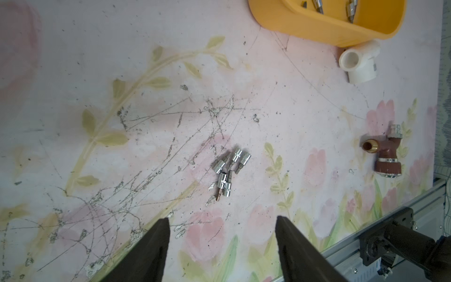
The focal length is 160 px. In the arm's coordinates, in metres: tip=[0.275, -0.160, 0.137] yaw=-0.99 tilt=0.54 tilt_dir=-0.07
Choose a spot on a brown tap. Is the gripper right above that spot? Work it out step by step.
Brown tap: pixel (387, 166)
Going straight down, the gripper lands at: (191, 174)
Gap right in the picture ≈ 0.398 m
Gap up in the picture ≈ -0.018 m (measured parallel to the ground, though from here the point appears above the landing spot)
Picture right, in the arm's axes = (cos(yaw), sin(yaw)) = (cos(-0.99), sin(-0.99)) = (0.549, -0.836)
Picture up, in the arm's axes = (-sin(yaw), cos(yaw)) = (0.836, 0.549)
Move = gap right × picture right + gap up × picture up = 0.398 × (0.549, -0.836) + (-0.018) × (0.836, 0.549) = (0.203, -0.343) m
Target = tip + move = (0.275, -0.160) + (0.203, -0.343) = (0.478, -0.503) m
Length of the move = √(0.203² + (-0.343)²) = 0.399 m
Lined up (within 0.02 m)? 0.399 ≥ 0.02, so no
